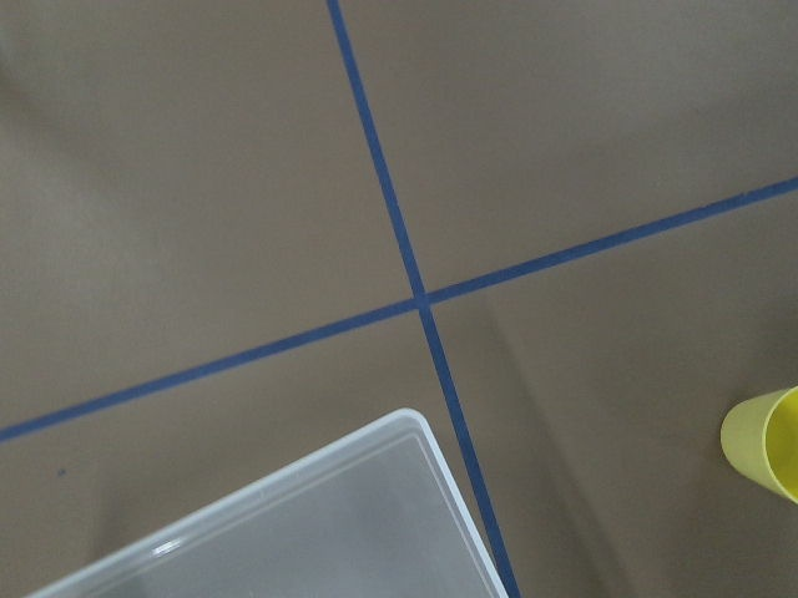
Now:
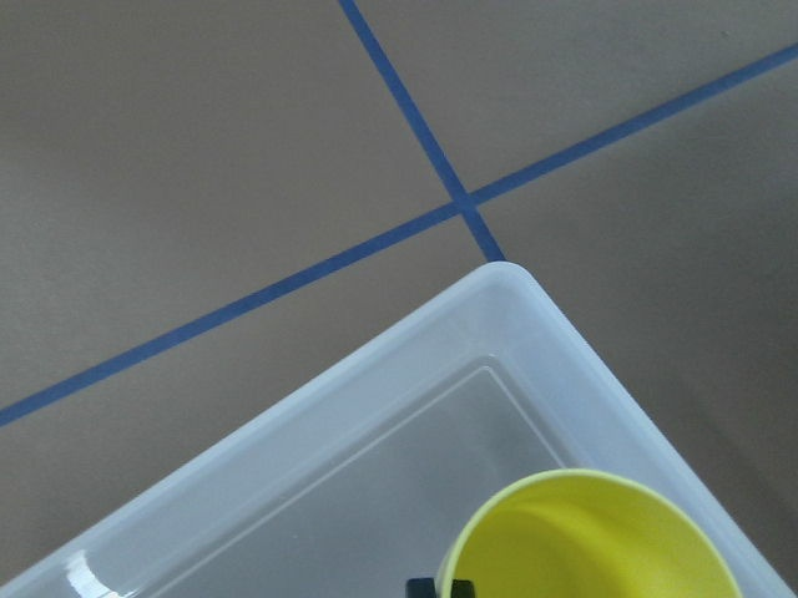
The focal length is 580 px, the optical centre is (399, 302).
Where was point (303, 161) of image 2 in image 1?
[307, 243]
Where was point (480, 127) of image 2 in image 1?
[446, 238]
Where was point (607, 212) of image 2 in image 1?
[526, 327]
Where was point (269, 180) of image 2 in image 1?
[280, 255]
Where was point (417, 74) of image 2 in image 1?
[405, 180]
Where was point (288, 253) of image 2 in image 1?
[287, 319]
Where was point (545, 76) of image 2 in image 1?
[504, 200]
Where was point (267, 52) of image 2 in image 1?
[289, 138]
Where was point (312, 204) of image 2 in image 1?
[309, 282]
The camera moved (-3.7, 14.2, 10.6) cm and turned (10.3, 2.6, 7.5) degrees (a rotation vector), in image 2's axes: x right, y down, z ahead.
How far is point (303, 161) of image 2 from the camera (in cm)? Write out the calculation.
Match in image 1: (307, 243)
Lens distortion: small
Without the rotation = (307, 243) rotated by (-10.3, -2.6, -7.5) degrees = (280, 362)
Parallax in y = 362 - 161 = 201 px
Pixels from centre = 362 - 302 = 60 px
Depth = (focal length × move down - pixels from centre × move ahead) / parallax = (580 × 14.2 - 60 × 10.6) / 201 = (8236 - 636) / 201 = 7600 / 201 = 37.8 cm
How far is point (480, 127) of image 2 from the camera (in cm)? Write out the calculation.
Match in image 1: (446, 238)
Lens distortion: small
Without the rotation = (446, 238) rotated by (-10.3, -2.6, -7.5) degrees = (418, 339)
Parallax in y = 339 - 127 = 212 px
Pixels from centre = 339 - 302 = 37 px
Depth = (focal length × move down - pixels from centre × move ahead) / parallax = (580 × 14.2 - 37 × 10.6) / 212 = (8236 - 392.2) / 212 = 7843.8 / 212 = 37.0 cm
